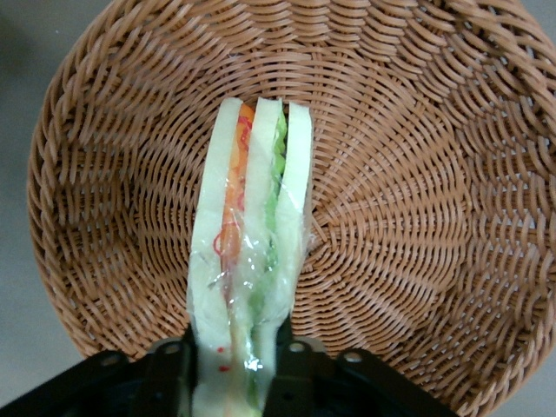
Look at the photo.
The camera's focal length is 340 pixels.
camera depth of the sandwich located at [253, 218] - 14 cm
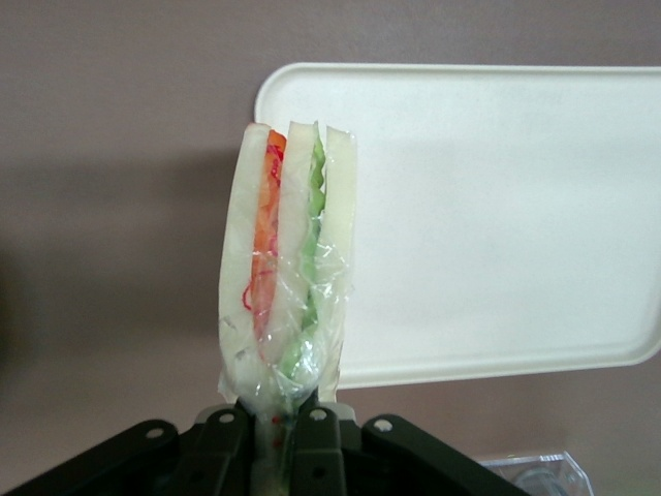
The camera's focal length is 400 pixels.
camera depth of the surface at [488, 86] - 30 cm
